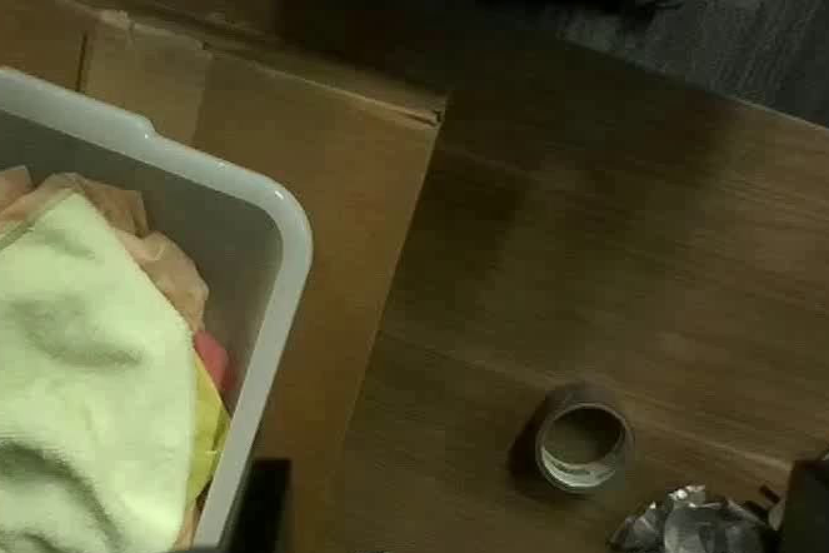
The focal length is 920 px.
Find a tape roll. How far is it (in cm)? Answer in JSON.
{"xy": [579, 421], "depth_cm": 83.1}
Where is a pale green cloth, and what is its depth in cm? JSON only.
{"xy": [34, 496], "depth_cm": 48.9}
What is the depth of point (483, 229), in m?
0.795
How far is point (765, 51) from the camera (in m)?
1.403
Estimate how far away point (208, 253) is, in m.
0.552
